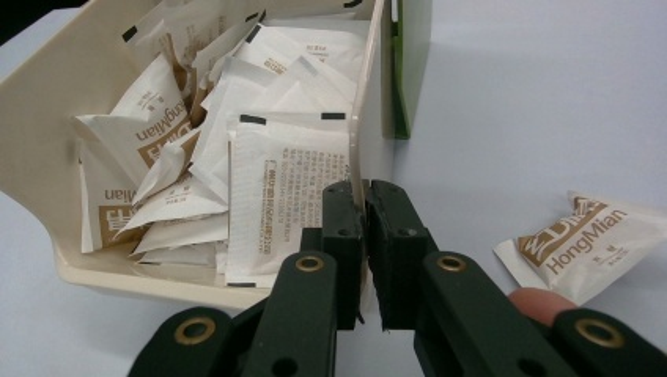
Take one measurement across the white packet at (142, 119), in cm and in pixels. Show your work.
Actual size ≈ 4.6 cm
Opposite edges: (109, 149), (177, 89)
Size in pixels = √((177 − 109)² + (149 − 89)²) = 91 px
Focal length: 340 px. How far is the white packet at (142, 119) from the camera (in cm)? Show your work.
Distance from the camera = focal length × actual size / size in pixels = 340 × 4.6 / 91 = 17.2 cm
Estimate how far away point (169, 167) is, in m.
0.153
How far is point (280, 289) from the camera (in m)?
0.063
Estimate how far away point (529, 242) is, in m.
0.157
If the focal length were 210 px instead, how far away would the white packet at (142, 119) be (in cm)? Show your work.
Distance from the camera = focal length × actual size / size in pixels = 210 × 4.6 / 91 = 10.6 cm
